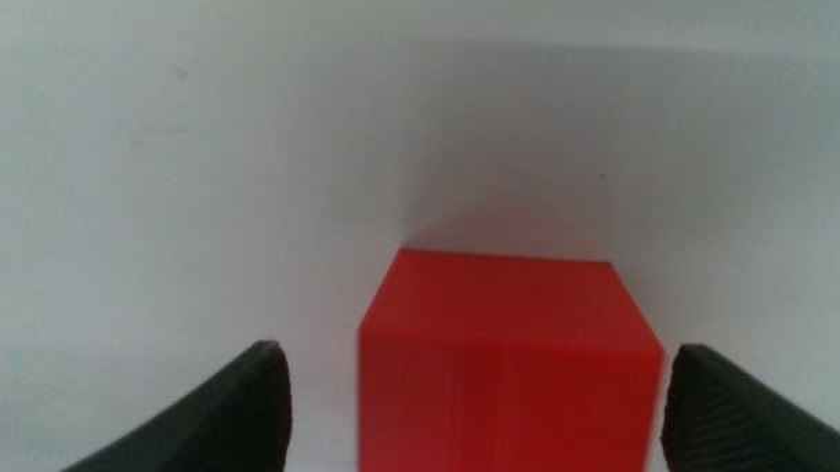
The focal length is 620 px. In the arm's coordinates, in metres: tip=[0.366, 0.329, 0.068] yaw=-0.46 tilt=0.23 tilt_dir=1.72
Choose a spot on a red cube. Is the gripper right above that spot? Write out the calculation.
Red cube: at (504, 358)
Going straight down, the gripper lands at: (477, 390)
Offset right in the picture ~ 0.005 m
Offset up in the picture ~ 0.008 m
Picture right, in the arm's axes = (cos(yaw), sin(yaw)) = (cos(-0.46), sin(-0.46)) = (0.896, -0.444)
Picture up, in the arm's axes = (-sin(yaw), cos(yaw)) = (0.444, 0.896)
Move = offset right * picture right + offset up * picture up = 0.005 * (0.896, -0.444) + 0.008 * (0.444, 0.896) = (0.008, 0.005) m
New position = tip + move = (0.366, 0.329) + (0.008, 0.005) = (0.374, 0.334) m
Distance to move = sqrt(0.008**2 + 0.005**2) = 0.009 m
Lined up (within 0.02 m)? 0.009 < 0.02, so yes
